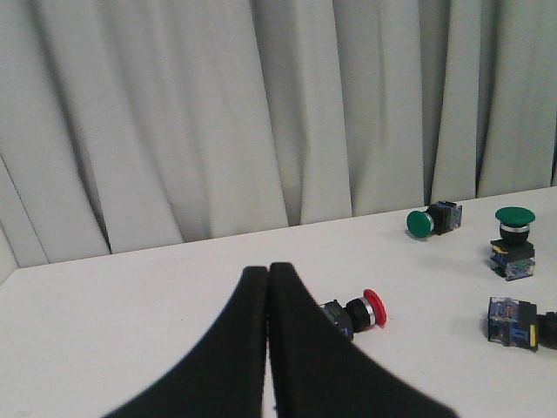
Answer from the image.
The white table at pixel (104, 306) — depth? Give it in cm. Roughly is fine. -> Approx. 53 centimetres
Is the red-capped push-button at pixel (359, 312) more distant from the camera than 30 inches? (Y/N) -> N
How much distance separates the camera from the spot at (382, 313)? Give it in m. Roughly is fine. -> Approx. 0.41 metres
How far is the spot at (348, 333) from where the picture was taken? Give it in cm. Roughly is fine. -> Approx. 41 centimetres
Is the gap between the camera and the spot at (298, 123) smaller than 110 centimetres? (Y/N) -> Y
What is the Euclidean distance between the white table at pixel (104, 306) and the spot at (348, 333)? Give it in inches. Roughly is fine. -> Approx. 12 inches
